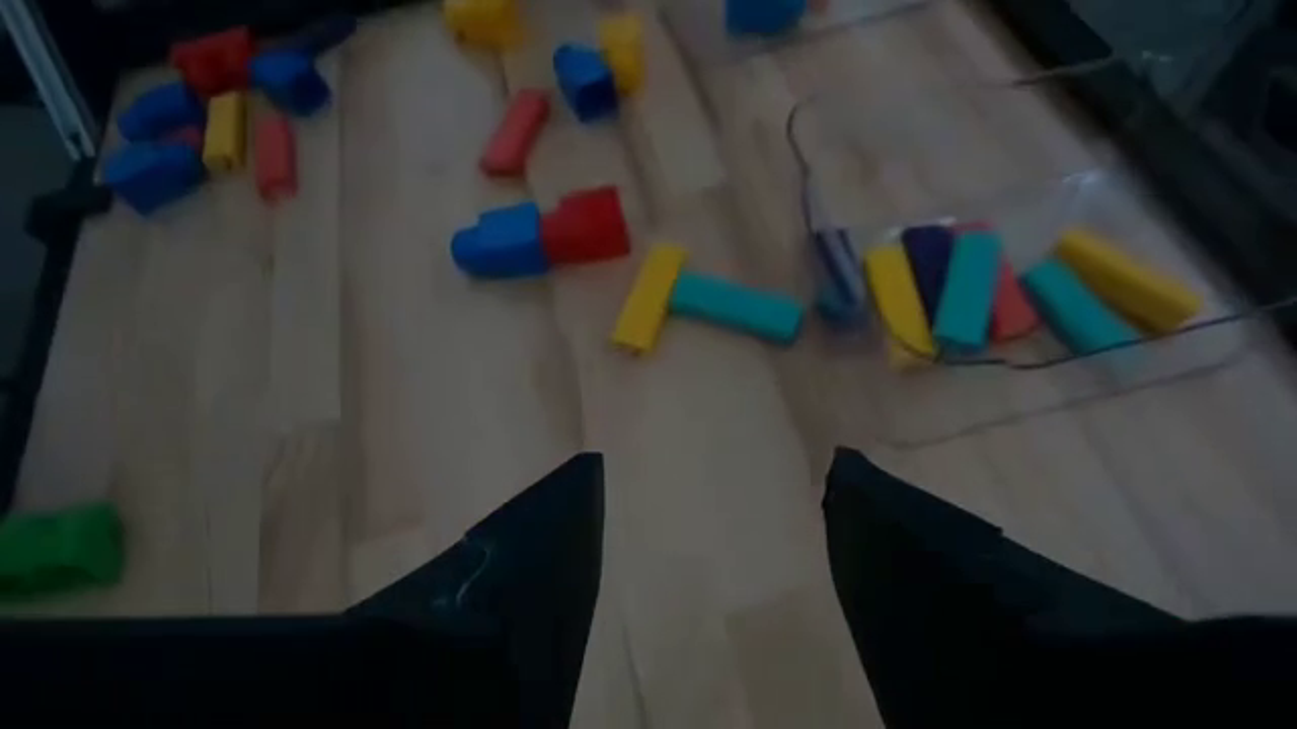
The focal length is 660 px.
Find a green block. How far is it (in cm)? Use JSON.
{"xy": [61, 547], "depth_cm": 33.0}
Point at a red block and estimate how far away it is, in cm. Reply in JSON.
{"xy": [507, 152], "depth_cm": 46.4}
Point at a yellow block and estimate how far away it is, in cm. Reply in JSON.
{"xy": [1141, 292], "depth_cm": 35.5}
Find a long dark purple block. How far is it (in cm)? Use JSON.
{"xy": [925, 239], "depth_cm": 38.8}
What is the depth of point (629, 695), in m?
0.301
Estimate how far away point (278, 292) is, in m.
0.441
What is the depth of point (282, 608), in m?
0.335
